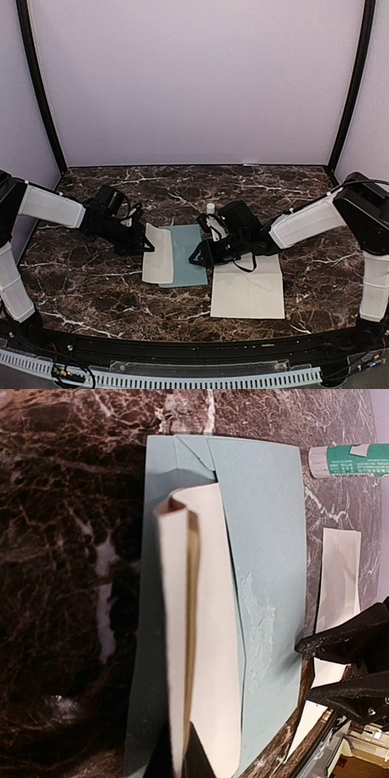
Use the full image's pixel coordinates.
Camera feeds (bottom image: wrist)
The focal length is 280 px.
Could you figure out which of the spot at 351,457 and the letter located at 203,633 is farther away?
Farther: the spot at 351,457
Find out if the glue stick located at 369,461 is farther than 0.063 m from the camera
Yes.
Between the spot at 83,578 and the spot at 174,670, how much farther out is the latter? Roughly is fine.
0.02 m behind.
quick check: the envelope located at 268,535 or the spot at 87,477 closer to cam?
The spot at 87,477, it seems.
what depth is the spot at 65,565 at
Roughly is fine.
The depth is 0.07 m.
